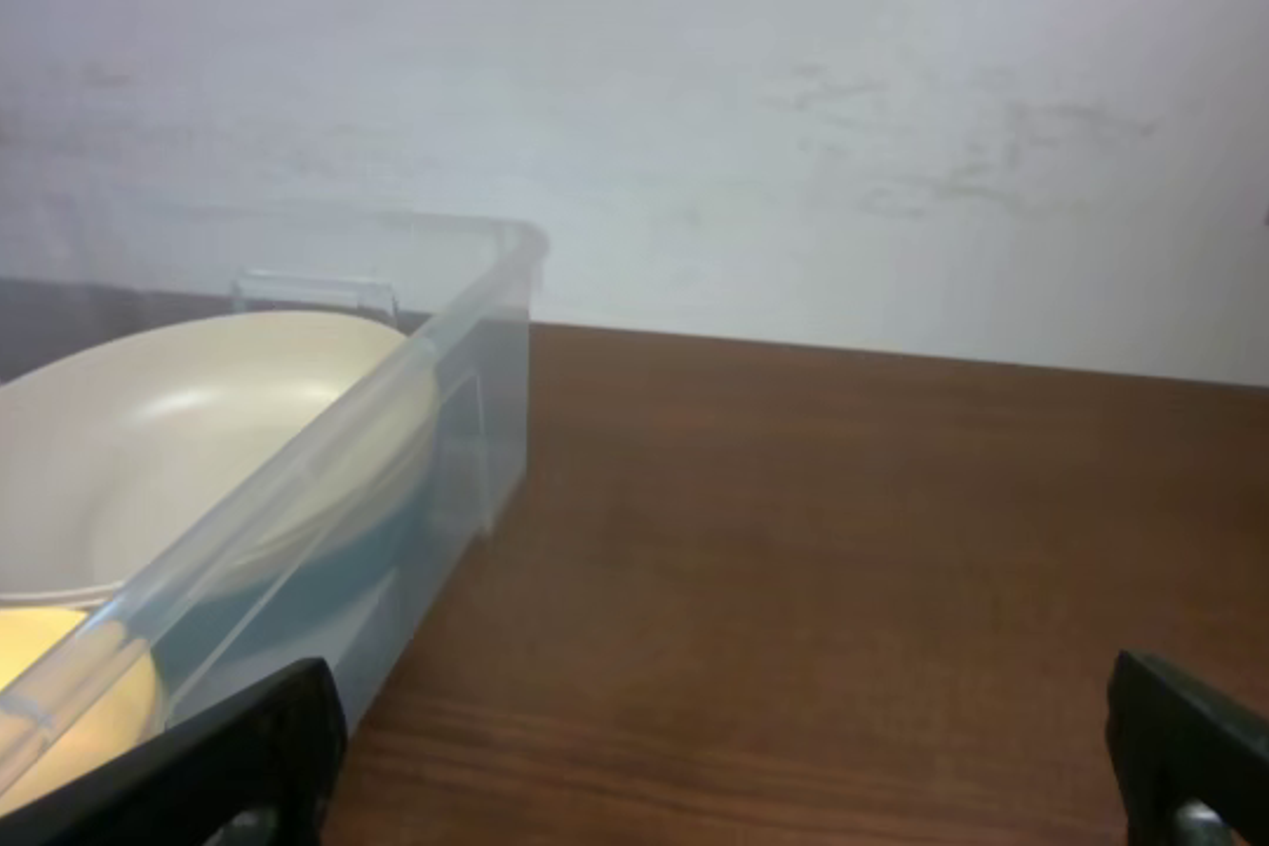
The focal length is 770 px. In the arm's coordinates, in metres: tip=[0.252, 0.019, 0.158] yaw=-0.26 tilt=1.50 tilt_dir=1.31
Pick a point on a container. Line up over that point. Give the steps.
Container: pixel (471, 306)
Going straight down, the gripper lands: below the image
Error right in the image ≈ -0.094 m
Error up in the image ≈ 0.218 m
Image right, in the arm's axes = (cos(yaw), sin(yaw)) = (cos(-0.26), sin(-0.26)) = (0.966, -0.257)
Image up, in the arm's axes = (-sin(yaw), cos(yaw)) = (0.257, 0.966)
Move = error right × image right + error up × image up = -0.094 × (0.966, -0.257) + 0.218 × (0.257, 0.966) = (-0.035, 0.235) m
New position = tip + move = (0.252, 0.019) + (-0.035, 0.235) = (0.217, 0.254) m
Distance to move = √((-0.035)² + 0.235²) = 0.238 m
Lined up already (within 0.02 m)? 0.238 ≥ 0.02, so no
